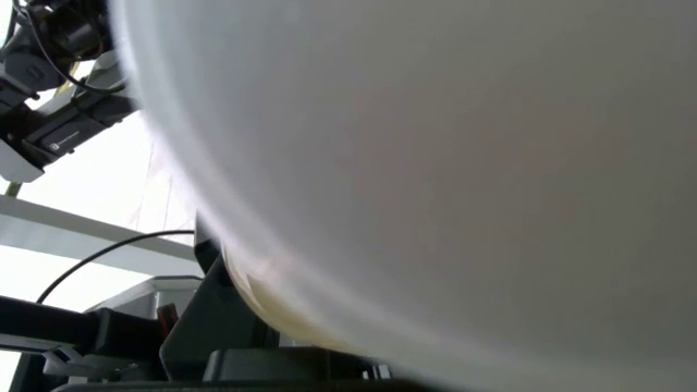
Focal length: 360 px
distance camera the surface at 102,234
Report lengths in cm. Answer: 126.6 cm
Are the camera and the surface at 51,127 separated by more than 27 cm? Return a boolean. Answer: true
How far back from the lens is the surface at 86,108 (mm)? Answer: 448 mm
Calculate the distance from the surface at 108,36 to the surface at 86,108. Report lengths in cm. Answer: 10.4 cm
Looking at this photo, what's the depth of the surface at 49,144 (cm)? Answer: 47.5 cm
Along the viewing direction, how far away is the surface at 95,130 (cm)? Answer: 47.3 cm
